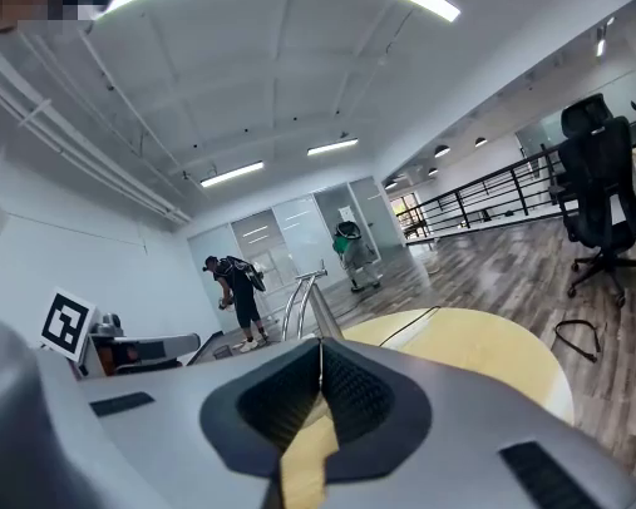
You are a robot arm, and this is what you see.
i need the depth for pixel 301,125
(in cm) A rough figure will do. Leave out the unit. 364
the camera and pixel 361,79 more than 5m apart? No.
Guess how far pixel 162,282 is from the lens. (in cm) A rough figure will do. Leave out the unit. 276
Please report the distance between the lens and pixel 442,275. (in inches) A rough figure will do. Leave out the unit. 89
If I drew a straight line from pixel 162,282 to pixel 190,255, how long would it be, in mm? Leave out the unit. 1325
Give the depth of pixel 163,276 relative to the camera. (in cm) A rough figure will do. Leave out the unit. 287
